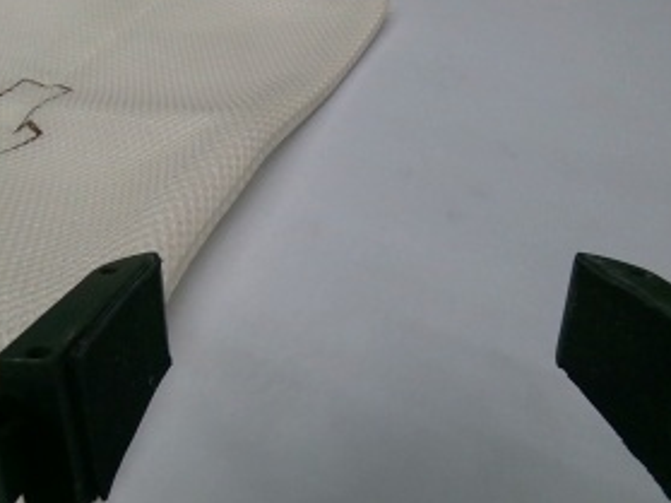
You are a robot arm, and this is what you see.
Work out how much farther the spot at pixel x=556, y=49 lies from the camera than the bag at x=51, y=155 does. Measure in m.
0.075 m.

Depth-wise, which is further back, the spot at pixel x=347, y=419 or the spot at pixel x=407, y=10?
The spot at pixel x=407, y=10.

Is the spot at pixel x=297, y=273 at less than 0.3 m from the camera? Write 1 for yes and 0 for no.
1

